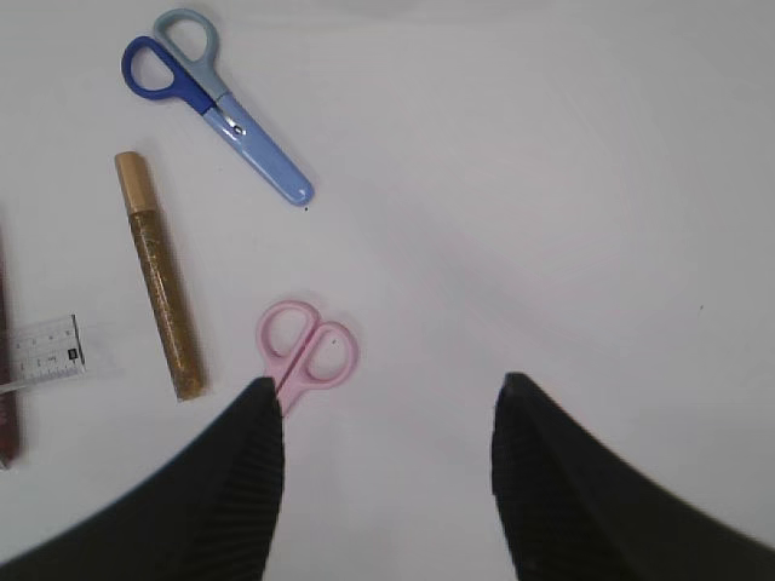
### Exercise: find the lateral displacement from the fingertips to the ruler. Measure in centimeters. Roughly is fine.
17 to the left

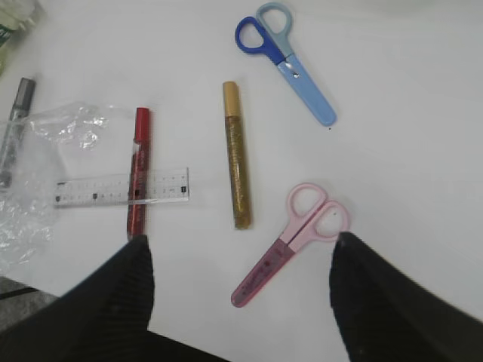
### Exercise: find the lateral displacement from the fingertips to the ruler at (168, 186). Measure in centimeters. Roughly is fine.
6 to the left

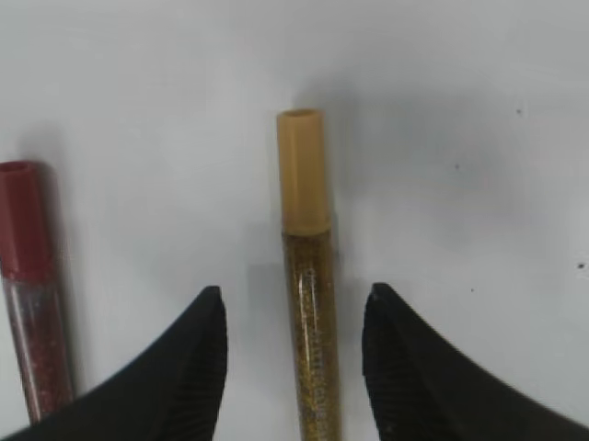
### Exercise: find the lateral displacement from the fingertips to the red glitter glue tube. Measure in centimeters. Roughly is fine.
8 to the left

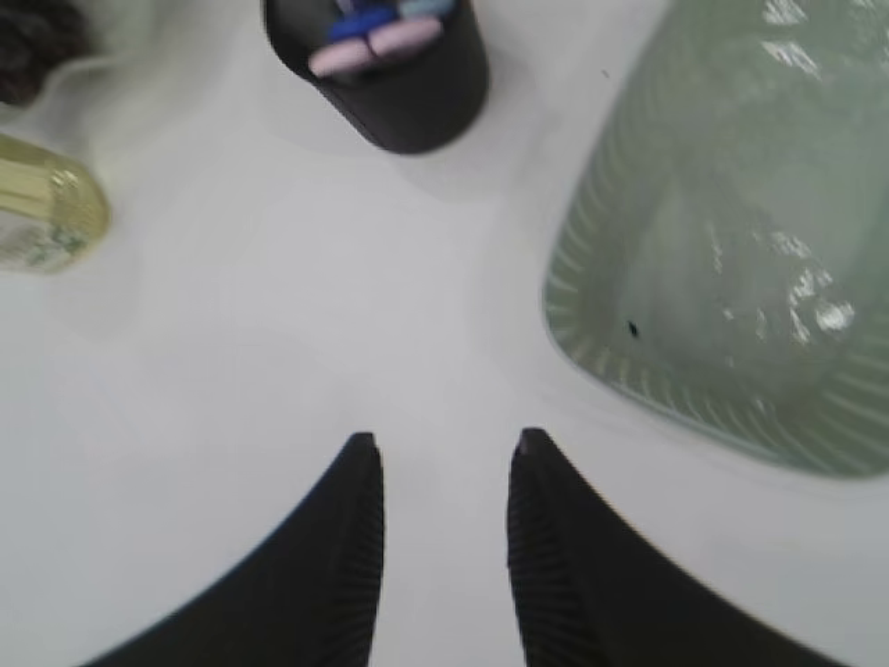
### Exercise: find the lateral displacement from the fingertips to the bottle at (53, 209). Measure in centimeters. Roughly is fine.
19 to the left

